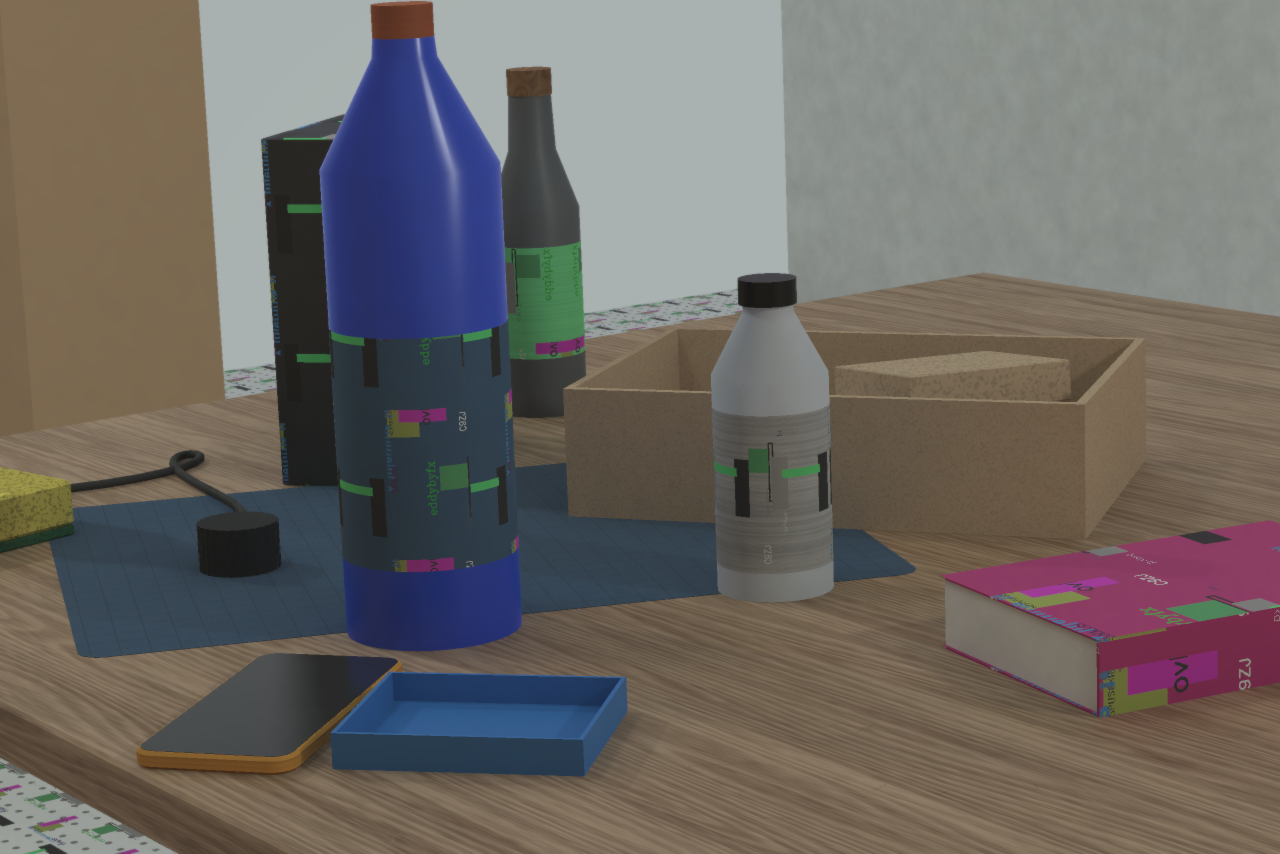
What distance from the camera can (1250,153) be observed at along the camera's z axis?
585.0 centimetres

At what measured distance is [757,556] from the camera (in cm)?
150.9

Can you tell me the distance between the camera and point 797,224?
720.6cm

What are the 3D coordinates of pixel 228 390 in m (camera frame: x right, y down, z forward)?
(-0.894, -0.079, 6.442)

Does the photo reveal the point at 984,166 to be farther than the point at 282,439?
Yes

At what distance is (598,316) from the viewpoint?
283.24 inches

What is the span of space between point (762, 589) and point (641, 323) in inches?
219.45

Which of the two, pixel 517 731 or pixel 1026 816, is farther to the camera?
pixel 517 731

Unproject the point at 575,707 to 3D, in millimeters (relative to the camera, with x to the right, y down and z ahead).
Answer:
(-29, 127, 1339)

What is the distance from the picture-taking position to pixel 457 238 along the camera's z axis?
4.636ft

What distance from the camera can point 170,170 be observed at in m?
4.322

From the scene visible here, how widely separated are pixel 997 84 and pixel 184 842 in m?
5.399

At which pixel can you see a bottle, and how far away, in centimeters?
(419,354), 141.8 centimeters

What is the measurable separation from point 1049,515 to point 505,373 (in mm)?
342

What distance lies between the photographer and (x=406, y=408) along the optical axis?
142.3 cm

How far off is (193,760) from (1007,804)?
35.0cm

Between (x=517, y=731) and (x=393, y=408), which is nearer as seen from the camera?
(x=517, y=731)

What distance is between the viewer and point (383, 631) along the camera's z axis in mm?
1452
